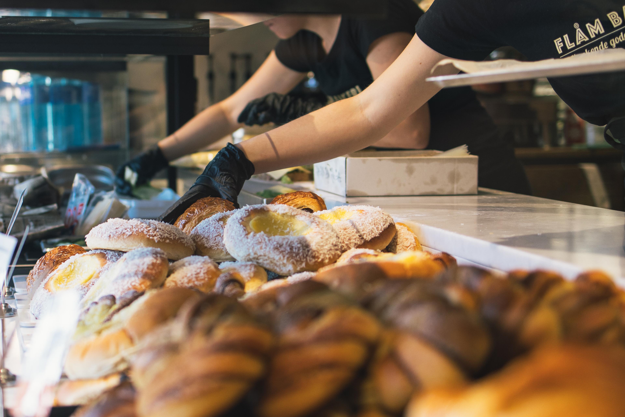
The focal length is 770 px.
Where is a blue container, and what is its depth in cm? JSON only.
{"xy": [42, 114], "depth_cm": 212.7}
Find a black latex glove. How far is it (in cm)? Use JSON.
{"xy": [215, 182], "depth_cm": 115.3}
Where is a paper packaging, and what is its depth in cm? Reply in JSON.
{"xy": [398, 174], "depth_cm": 127.8}
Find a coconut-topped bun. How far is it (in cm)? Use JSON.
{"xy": [281, 238], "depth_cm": 87.5}
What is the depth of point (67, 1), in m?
0.728
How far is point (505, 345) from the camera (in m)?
0.636
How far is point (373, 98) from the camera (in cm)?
119.5
